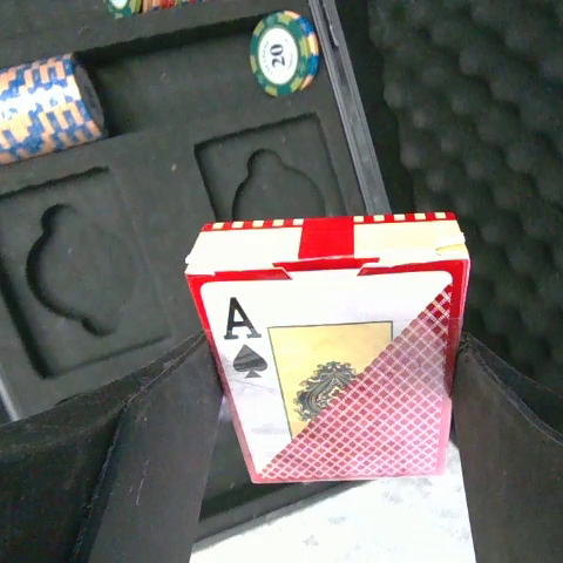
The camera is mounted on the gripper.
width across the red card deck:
62 mm
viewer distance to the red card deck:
118 mm
